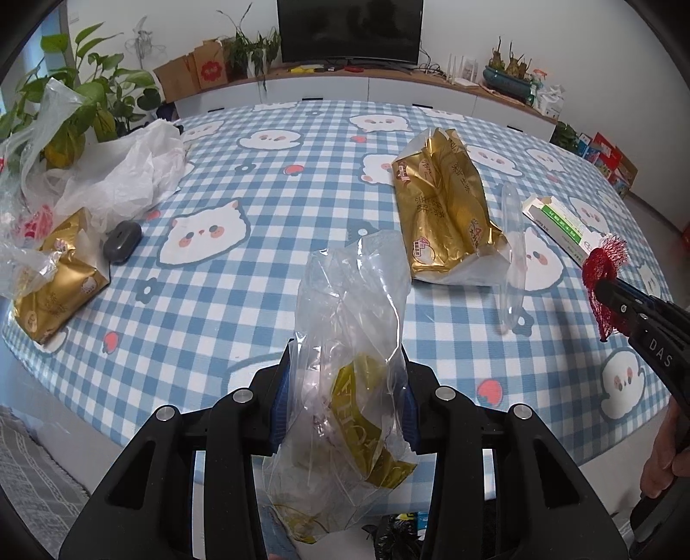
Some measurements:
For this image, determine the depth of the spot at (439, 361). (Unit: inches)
6.9 in
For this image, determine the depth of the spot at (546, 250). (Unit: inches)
9.3 in
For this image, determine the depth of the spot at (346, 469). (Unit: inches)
3.0 in
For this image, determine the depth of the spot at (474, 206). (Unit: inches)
7.0 in
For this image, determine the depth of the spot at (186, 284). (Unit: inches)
8.3 in
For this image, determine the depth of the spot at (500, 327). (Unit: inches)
7.4 in
